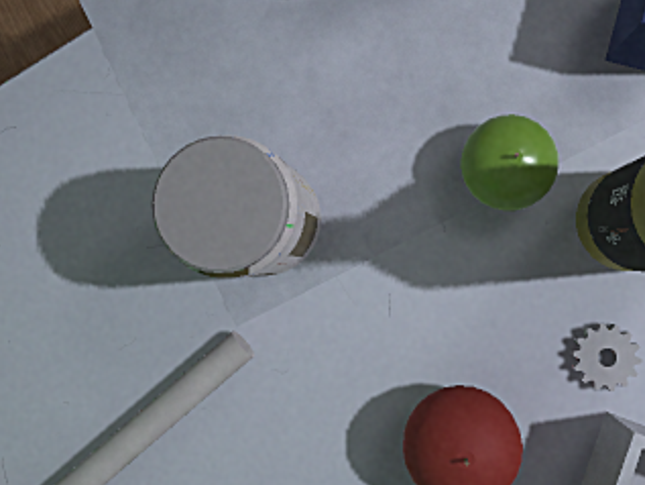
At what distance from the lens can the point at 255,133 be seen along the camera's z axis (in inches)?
24.20

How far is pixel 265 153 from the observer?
46.1 centimetres

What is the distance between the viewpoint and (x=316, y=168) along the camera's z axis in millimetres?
608

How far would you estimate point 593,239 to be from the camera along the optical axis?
543mm

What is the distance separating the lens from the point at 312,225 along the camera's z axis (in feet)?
1.816

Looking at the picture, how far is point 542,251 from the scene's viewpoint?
1.927ft

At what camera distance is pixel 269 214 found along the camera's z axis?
0.457m

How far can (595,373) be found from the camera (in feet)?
1.865

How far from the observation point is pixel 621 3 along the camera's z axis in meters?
0.580
